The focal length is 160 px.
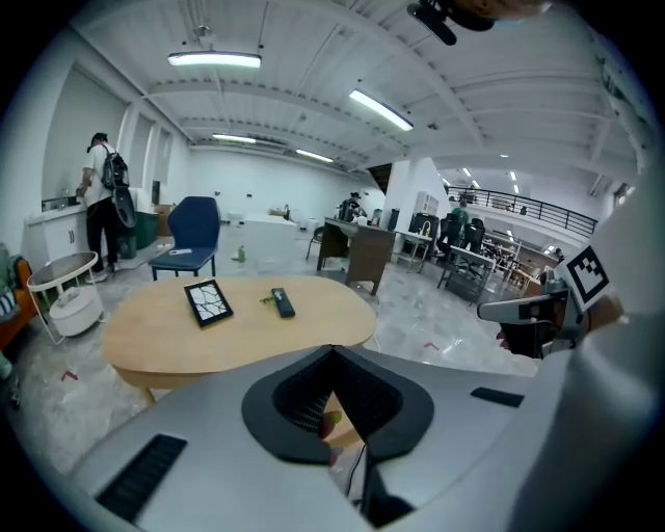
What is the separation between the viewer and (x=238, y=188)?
14.063 ft

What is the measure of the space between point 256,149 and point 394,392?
18.951 feet

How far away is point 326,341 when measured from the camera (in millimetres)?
436

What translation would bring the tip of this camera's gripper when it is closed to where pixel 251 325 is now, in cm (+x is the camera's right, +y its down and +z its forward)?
(-24.3, 12.1, 31.6)

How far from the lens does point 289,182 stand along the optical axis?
15.652 ft

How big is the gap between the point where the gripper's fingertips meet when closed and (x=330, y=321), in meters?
0.437

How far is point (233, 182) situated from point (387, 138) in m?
4.531

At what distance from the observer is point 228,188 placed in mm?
4152

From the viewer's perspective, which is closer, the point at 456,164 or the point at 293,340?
the point at 293,340

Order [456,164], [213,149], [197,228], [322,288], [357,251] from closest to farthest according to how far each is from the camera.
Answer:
[322,288], [197,228], [357,251], [456,164], [213,149]

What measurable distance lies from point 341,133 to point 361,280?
3717 mm

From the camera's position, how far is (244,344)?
357 mm

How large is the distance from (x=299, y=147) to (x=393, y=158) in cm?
258.0

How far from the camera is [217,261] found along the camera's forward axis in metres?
1.914

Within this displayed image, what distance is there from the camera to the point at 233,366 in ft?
0.949

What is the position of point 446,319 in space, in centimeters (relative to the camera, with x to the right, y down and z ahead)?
(132.1, 59.3, 150.6)

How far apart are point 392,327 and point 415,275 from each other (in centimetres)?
199.2

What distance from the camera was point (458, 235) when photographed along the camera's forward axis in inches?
106.15

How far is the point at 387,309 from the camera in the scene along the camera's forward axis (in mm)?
1548

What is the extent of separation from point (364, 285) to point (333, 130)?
3.675 meters

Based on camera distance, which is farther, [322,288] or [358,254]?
[358,254]

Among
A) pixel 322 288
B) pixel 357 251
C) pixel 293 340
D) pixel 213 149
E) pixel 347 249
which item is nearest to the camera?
pixel 293 340

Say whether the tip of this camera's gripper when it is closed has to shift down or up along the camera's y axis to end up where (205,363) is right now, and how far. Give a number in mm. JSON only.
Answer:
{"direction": "down", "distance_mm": 166}

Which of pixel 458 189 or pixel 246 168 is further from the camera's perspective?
pixel 246 168

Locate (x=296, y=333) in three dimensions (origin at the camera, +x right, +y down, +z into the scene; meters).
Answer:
(-0.101, 0.196, 0.444)

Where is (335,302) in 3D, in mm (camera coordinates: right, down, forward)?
(20, 149, 649)

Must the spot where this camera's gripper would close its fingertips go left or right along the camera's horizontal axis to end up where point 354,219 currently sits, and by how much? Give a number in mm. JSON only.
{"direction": "right", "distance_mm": 226}
